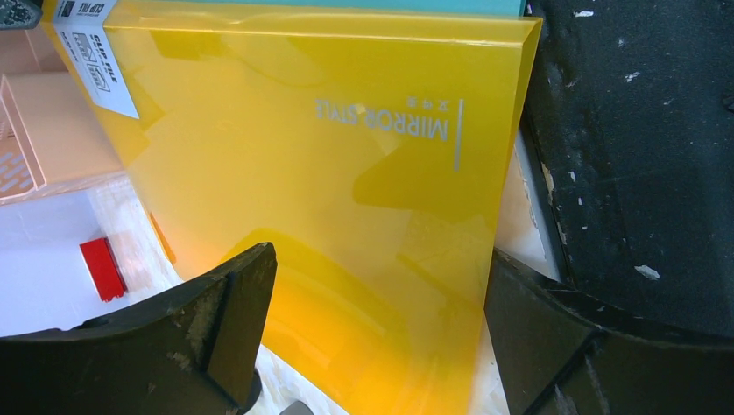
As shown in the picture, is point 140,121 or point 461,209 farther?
point 140,121

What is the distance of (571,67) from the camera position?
11.0cm

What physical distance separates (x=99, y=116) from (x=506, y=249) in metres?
0.30

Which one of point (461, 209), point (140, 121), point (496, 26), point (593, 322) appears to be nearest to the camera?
point (593, 322)

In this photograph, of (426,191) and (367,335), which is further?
(367,335)

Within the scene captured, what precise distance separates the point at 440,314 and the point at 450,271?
0.080 feet

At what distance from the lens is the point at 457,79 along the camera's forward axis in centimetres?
10.6

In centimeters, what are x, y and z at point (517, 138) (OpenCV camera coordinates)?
(5.2, -2.4, 12.9)

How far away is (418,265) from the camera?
0.493ft

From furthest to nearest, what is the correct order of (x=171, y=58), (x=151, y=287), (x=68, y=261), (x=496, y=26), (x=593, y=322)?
(x=68, y=261) > (x=151, y=287) > (x=171, y=58) > (x=496, y=26) > (x=593, y=322)

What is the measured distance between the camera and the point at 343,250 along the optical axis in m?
0.18

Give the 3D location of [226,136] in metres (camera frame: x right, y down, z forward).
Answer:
(-0.072, -0.036, 0.195)

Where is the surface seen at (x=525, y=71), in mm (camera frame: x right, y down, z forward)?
(42, -36, 100)

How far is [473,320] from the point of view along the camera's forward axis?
0.477 feet

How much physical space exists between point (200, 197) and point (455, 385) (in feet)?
0.63

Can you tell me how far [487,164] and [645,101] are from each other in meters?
0.04

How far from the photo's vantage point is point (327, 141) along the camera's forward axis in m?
0.15

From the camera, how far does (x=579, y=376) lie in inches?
2.88

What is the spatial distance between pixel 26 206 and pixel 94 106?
466mm

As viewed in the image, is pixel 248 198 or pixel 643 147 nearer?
pixel 643 147

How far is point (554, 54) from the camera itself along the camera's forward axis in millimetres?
112

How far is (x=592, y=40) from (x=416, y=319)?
0.396 feet

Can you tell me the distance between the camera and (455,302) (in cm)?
14.7
